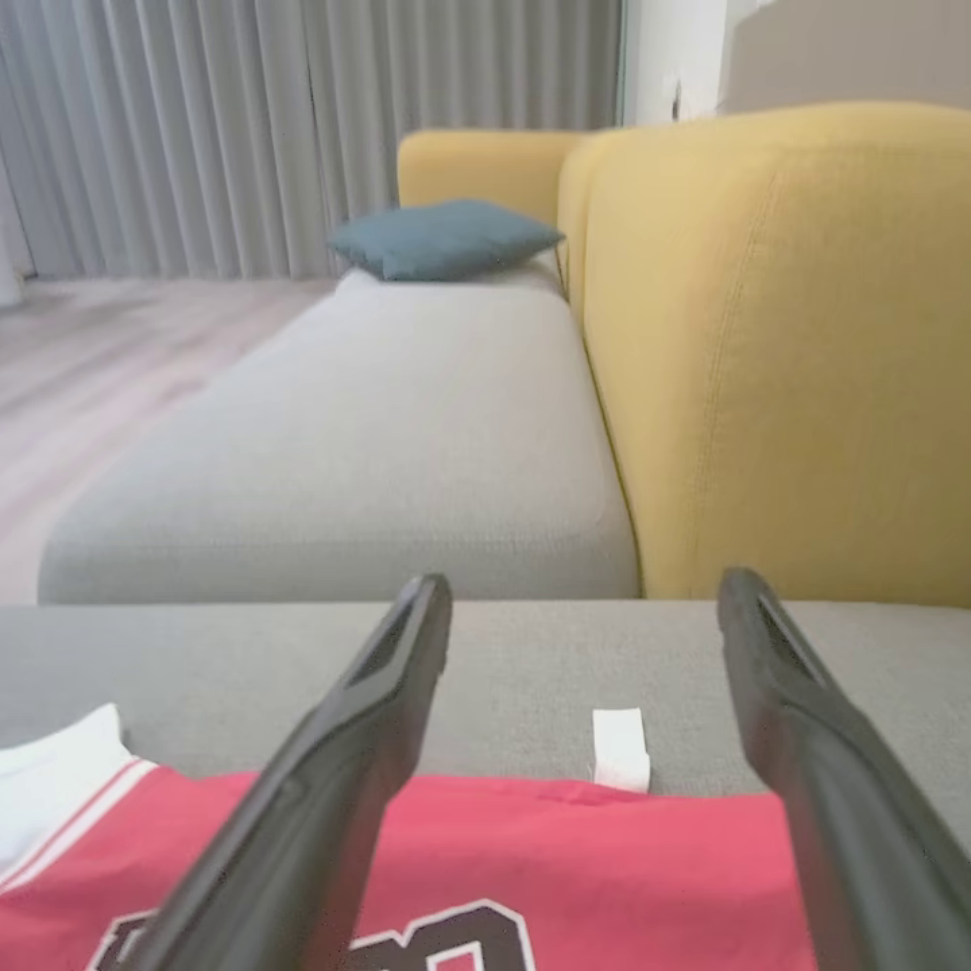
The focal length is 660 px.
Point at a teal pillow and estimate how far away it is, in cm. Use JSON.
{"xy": [449, 240], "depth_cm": 156.3}
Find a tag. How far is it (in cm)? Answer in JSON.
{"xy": [618, 726], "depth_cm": 34.6}
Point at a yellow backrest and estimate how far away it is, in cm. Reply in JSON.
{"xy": [834, 254], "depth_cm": 44.0}
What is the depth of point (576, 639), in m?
0.42
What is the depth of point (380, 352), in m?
0.98
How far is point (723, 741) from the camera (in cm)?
34.2
